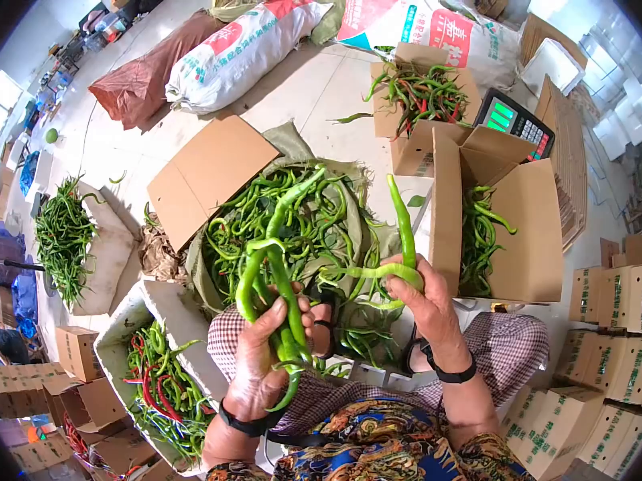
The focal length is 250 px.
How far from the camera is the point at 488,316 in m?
0.480

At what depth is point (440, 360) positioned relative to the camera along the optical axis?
0.284m

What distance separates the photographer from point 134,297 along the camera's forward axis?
1.882 ft

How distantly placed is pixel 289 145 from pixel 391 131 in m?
0.396

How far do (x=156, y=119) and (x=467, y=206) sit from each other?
1.437m

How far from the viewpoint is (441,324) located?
0.251 metres

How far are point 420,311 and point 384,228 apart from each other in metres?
0.515

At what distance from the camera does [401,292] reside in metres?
0.272

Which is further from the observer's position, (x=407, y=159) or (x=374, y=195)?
(x=374, y=195)

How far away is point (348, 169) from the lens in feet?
2.625

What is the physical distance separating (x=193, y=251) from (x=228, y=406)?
59.1cm

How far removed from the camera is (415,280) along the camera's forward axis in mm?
257

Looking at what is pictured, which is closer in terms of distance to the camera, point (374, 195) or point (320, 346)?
point (320, 346)

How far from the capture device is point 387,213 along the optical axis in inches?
30.59

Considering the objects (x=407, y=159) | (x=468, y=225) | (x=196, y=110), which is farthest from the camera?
(x=196, y=110)

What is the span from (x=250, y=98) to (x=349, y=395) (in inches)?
44.55

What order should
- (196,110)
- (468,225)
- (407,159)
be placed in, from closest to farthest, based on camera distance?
(468,225) → (407,159) → (196,110)

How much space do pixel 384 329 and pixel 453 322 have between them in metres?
0.493

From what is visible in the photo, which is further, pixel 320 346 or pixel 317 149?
pixel 317 149

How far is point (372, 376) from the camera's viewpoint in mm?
687

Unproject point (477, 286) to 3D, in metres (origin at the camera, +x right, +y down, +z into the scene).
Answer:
(0.422, 0.123, 0.561)

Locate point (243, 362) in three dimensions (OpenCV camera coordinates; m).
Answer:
(-0.087, 0.136, 0.240)

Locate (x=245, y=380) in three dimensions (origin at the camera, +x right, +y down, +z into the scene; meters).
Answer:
(-0.088, 0.161, 0.241)
